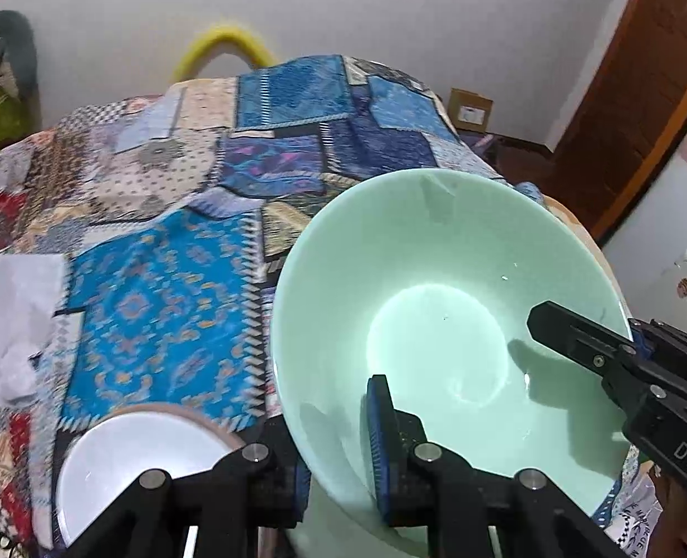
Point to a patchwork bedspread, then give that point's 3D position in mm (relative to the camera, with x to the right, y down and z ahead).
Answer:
(167,297), at (-178, 16, 312)

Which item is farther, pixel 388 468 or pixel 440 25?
pixel 440 25

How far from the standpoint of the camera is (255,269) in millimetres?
355

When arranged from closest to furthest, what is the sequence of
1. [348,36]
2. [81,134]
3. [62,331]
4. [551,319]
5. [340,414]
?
[340,414]
[551,319]
[62,331]
[81,134]
[348,36]

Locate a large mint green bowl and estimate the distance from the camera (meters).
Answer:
[434, 297], 0.153 meters

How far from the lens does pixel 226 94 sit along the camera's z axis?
2.242 feet

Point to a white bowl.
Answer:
[133, 470]

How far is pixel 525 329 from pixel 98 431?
27.5 centimetres

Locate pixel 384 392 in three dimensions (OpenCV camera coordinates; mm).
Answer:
(13, 36, 104)

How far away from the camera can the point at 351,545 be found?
18.5 centimetres

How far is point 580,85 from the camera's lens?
1595 mm

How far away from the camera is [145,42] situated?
1.00 metres

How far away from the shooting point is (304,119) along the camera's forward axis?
2.185ft

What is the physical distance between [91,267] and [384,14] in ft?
5.07

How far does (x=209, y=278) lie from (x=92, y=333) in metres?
0.14

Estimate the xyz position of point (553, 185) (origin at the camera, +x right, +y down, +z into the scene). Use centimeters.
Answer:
(138.3, -64.1, 190.7)

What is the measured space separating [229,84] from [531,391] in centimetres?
85.3

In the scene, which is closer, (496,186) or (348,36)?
(496,186)

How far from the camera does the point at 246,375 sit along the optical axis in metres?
0.28

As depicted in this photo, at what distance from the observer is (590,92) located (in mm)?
1536
